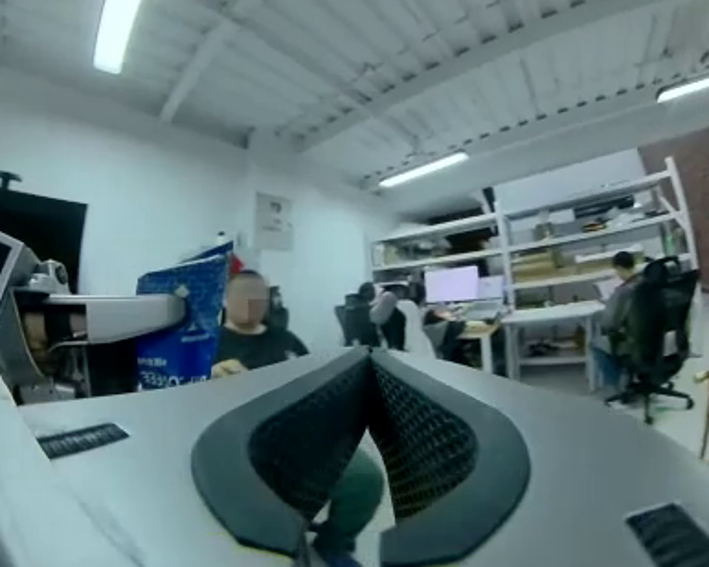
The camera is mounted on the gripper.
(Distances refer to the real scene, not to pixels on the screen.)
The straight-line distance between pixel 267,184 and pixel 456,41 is 10 ft.
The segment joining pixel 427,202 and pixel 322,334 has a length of 11 ft.
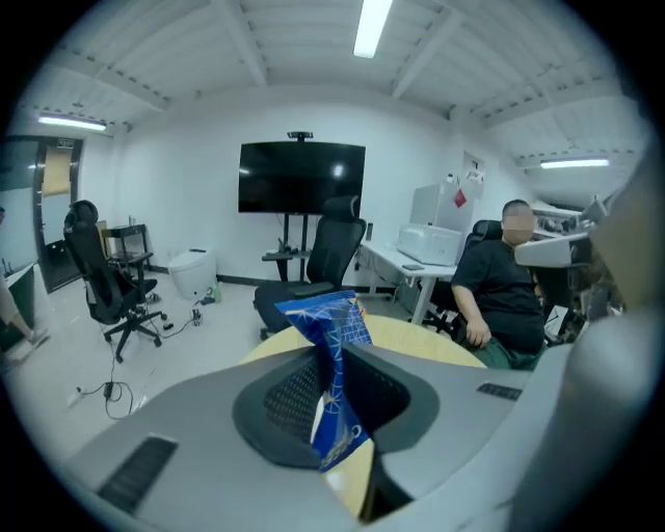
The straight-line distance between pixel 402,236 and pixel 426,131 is 8 ft.
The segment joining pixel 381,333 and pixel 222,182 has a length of 10 ft.
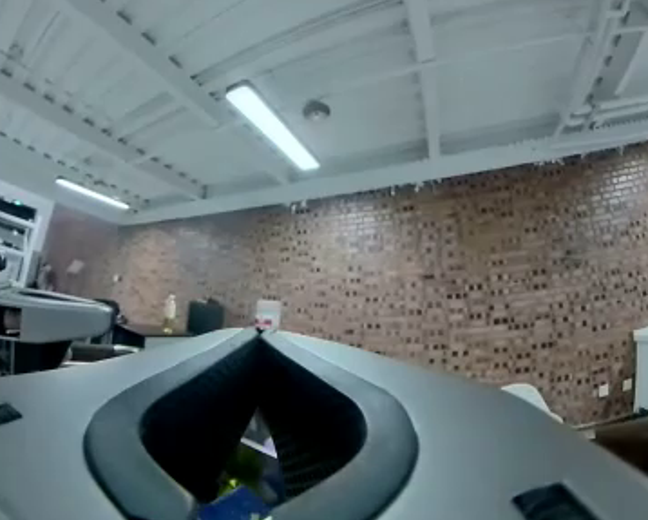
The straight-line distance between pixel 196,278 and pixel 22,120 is 13 ft.
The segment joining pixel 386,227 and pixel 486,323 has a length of 5 ft.
